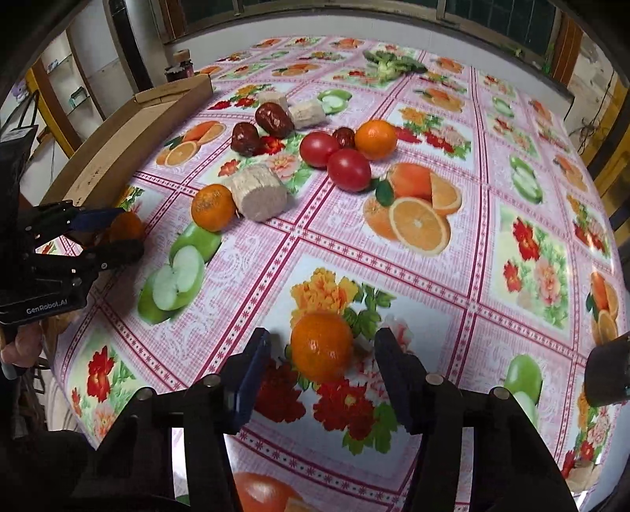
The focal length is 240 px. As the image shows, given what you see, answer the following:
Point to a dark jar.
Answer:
(179, 69)

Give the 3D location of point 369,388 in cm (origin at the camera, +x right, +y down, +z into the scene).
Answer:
(2.5, 6.0, 11.3)

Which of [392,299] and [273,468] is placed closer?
[273,468]

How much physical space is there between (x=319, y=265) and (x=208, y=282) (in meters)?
0.071

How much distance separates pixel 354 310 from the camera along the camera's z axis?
0.133m

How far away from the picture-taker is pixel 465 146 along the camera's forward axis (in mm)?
201

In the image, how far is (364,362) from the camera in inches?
4.72

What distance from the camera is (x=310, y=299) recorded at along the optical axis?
0.448 feet

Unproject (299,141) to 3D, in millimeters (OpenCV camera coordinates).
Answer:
(-20, -121, 203)

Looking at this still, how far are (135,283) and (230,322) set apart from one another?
0.091 meters

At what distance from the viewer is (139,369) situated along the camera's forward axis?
11.2 centimetres

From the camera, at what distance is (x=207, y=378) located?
0.075 metres

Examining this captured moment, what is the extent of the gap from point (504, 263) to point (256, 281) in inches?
6.88

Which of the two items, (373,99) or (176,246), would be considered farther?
(373,99)

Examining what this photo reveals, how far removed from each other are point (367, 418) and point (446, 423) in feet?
0.198

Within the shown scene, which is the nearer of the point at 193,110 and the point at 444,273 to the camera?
the point at 444,273

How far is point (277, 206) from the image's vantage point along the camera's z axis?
0.154 metres

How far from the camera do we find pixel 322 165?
17.4 centimetres
